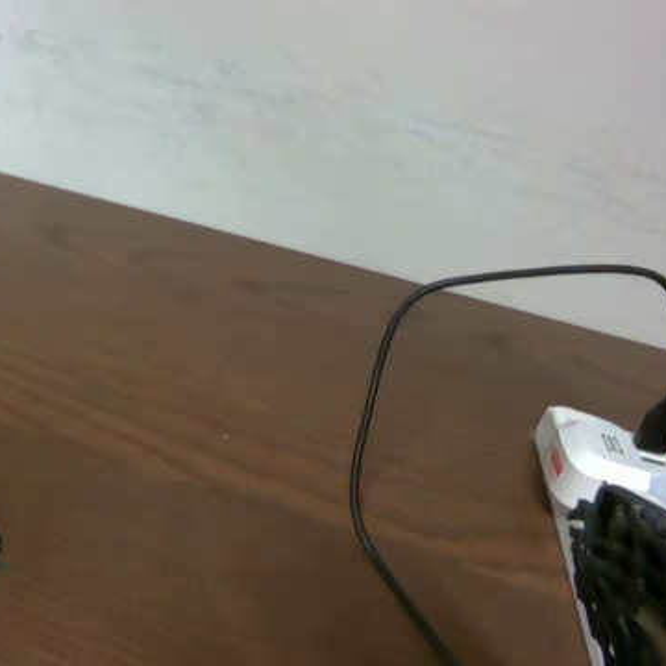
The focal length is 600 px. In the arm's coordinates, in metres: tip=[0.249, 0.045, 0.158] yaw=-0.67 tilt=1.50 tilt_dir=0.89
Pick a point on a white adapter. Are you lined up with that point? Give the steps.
White adapter: at (591, 454)
Going straight down, the gripper lands: below the picture
Error right in the picture ≈ 0.192 m
Error up in the picture ≈ 0.184 m
Picture right, in the arm's axes = (cos(yaw), sin(yaw)) = (cos(-0.67), sin(-0.67)) = (0.784, -0.621)
Picture up, in the arm's axes = (-sin(yaw), cos(yaw)) = (0.621, 0.784)
Move = error right × picture right + error up × picture up = 0.192 × (0.784, -0.621) + 0.184 × (0.621, 0.784) = (0.265, 0.025) m
New position = tip + move = (0.249, 0.045) + (0.265, 0.025) = (0.514, 0.070) m
Length of the move = √(0.265² + 0.025²) = 0.266 m
Lined up (within 0.02 m)? 0.266 ≥ 0.02, so no
